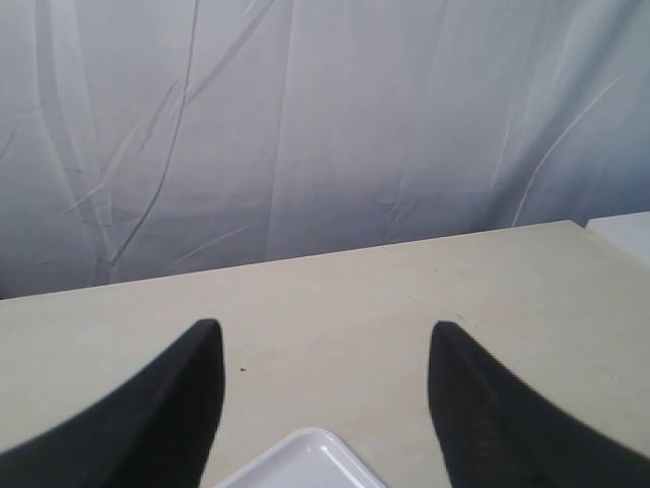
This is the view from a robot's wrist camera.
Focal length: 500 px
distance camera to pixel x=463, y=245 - 86.4 centimetres
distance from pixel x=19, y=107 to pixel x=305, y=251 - 49.1 centimetres
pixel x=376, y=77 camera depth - 78.5 centimetres
